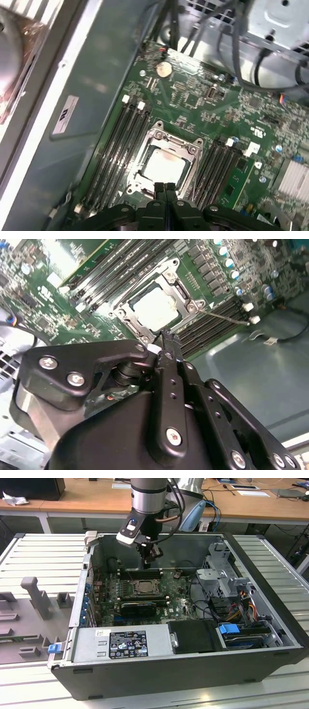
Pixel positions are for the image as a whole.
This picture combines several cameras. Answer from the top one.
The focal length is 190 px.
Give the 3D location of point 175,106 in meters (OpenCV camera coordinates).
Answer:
(0.028, -0.014, 0.246)

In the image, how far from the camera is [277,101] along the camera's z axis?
0.242m

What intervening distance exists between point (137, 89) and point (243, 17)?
139 mm

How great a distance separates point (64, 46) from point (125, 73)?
14.3 cm

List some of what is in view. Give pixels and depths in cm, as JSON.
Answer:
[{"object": "cpu cover", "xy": [166, 140], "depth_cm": 24.2}]

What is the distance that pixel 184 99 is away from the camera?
0.806 feet

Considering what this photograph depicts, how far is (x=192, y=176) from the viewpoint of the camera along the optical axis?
9.52 inches

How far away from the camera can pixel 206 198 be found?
0.241 meters

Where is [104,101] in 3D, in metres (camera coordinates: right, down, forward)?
(-0.053, -0.018, 0.209)

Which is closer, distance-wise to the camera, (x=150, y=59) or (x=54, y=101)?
(x=54, y=101)

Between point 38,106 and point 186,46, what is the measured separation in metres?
0.213

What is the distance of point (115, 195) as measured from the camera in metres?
0.246

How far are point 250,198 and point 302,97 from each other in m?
0.150

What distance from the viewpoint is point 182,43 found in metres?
0.262

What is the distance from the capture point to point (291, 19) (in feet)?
0.531

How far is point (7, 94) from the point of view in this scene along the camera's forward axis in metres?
0.268

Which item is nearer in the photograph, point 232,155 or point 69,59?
point 69,59

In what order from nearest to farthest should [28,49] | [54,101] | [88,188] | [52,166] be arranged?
[54,101] < [52,166] < [88,188] < [28,49]
